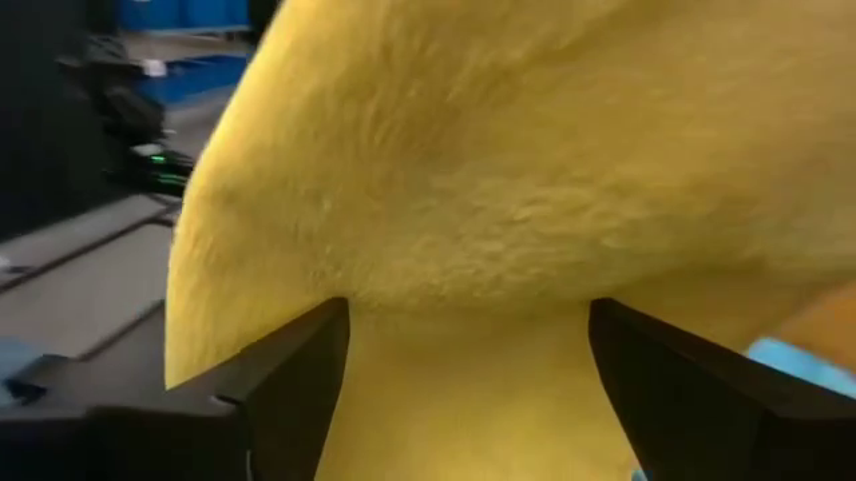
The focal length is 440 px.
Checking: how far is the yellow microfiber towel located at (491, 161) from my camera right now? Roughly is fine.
Around 4 in.
